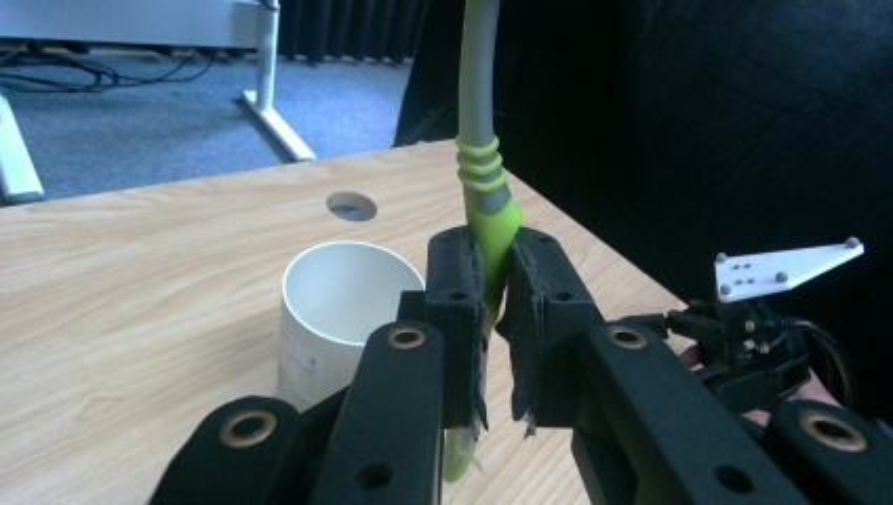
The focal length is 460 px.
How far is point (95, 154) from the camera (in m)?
1.336
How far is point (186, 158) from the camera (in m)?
1.449
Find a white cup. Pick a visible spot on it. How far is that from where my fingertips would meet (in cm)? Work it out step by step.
Where the fingertips would meet: at (485, 283), depth ≈ 11.4 cm
White cup: at (346, 278), depth ≈ 27.3 cm
Forward = object depth − fingertip depth = 27.3 − 11.4 = 15.9 cm
Right of the fingertips ≈ -6.9 cm
Down from the fingertips ≈ 0.8 cm
Total distance = √(forward² + right² + down²) = √(15.9² + (-6.9)² + 0.8²) = 17.4 cm
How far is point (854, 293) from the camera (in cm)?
93.3
